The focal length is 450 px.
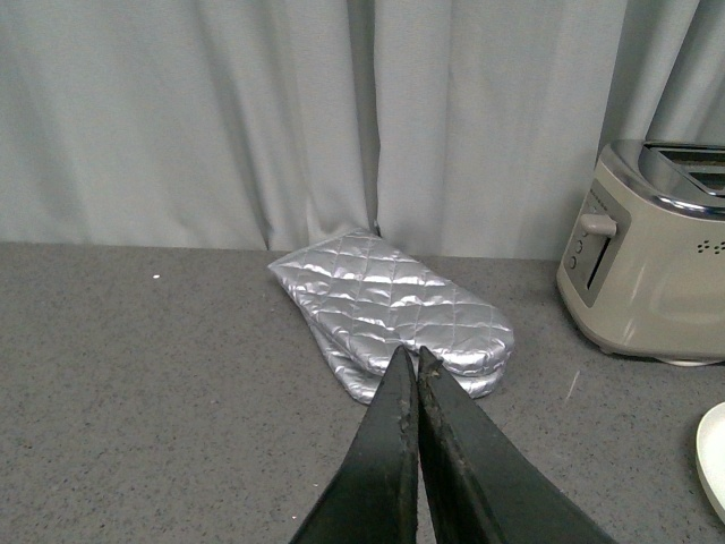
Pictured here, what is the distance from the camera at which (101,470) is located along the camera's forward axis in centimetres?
35.6

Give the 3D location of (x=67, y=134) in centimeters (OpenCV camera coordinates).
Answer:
(-35.3, -17.3, 53.7)

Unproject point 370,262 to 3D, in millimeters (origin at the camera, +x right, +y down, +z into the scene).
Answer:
(11, -19, 544)

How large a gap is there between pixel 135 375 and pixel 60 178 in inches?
12.09

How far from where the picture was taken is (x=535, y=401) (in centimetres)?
42.8

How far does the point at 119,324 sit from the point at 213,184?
0.203 meters

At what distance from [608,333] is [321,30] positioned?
42.2 cm

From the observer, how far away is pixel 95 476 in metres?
0.352

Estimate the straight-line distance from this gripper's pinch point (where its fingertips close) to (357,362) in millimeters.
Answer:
315

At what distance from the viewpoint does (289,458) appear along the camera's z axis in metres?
0.371

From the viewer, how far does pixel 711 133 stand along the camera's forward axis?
54.5 centimetres

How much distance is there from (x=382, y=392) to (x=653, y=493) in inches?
15.22

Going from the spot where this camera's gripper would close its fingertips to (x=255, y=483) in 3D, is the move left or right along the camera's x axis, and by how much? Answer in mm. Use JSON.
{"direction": "left", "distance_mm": 94}

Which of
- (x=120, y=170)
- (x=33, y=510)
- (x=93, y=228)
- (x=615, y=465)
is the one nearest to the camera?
(x=33, y=510)

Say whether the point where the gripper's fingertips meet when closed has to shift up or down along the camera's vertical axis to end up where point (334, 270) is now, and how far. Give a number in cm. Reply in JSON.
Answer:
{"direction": "up", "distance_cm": 2.8}

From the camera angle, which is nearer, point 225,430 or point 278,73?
point 225,430

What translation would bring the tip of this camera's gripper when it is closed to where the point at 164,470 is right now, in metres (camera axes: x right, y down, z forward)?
(-0.167, 0.135, 0.255)

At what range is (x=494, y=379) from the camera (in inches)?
16.65

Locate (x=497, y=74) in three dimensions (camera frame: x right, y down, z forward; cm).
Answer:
(14.7, -22.1, 48.7)

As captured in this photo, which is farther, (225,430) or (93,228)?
(93,228)

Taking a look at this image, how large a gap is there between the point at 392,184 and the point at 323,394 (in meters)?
0.266

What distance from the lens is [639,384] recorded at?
44.9 cm

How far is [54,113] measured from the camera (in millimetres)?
522

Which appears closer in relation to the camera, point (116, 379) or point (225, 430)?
point (225, 430)

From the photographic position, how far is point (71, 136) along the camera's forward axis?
0.538 m

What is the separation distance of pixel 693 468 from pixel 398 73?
17.81 inches

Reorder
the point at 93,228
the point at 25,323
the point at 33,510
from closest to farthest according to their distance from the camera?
the point at 33,510 < the point at 25,323 < the point at 93,228
